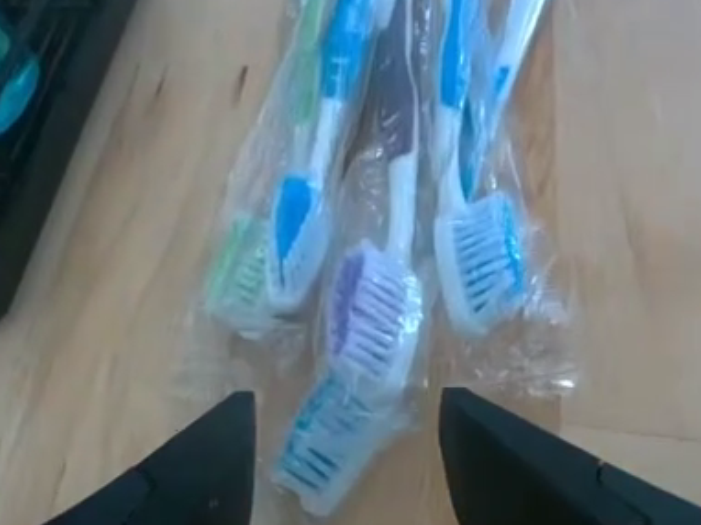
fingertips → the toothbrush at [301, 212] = 0.04 metres
